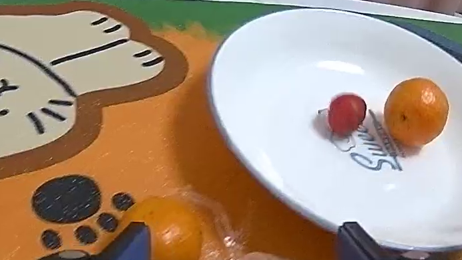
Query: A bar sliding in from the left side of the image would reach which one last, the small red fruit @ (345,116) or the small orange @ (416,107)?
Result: The small orange.
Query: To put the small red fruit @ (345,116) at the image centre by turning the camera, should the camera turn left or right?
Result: Right.
